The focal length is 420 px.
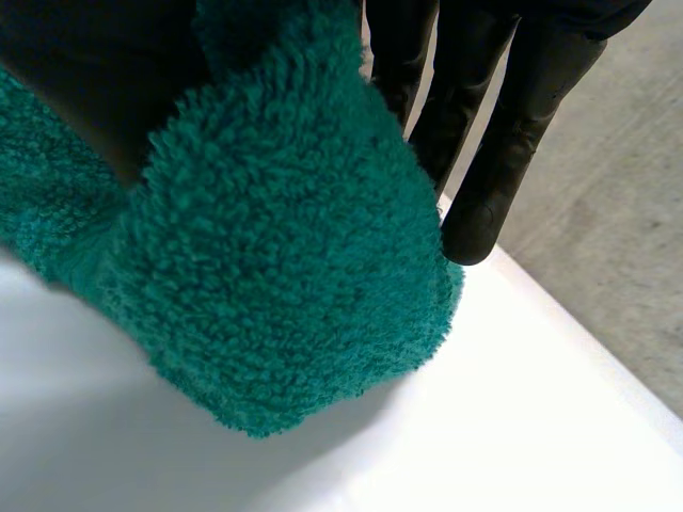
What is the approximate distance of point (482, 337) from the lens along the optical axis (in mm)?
283

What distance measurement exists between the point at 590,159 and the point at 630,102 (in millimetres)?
82

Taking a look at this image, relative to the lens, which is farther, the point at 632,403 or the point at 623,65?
the point at 623,65

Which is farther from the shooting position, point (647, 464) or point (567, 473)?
point (647, 464)

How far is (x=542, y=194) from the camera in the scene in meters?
0.608

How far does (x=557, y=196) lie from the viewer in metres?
0.596

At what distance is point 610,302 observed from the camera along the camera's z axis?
0.547 metres

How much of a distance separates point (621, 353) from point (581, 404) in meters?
0.298

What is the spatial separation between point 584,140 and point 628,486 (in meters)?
0.477

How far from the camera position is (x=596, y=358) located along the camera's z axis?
454mm

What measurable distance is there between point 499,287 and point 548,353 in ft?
0.282

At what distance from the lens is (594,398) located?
1.100 feet

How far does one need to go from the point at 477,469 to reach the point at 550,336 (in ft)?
0.864

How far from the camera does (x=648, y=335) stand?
0.520 m

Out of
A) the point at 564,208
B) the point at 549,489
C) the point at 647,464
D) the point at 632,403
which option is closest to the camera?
the point at 549,489

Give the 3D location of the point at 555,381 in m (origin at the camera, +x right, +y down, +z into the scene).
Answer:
(0.160, 0.095, 0.307)

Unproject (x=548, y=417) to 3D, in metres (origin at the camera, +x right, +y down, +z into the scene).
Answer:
(0.127, 0.100, 0.251)

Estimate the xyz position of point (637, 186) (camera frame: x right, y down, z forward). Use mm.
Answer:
(386, -86, 537)

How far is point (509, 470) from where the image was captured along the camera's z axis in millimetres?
185

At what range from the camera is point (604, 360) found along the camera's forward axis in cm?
48.1

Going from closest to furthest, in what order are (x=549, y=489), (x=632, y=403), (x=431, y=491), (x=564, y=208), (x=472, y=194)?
1. (x=472, y=194)
2. (x=431, y=491)
3. (x=549, y=489)
4. (x=632, y=403)
5. (x=564, y=208)

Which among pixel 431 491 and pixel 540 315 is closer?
pixel 431 491

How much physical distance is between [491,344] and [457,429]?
0.112 m
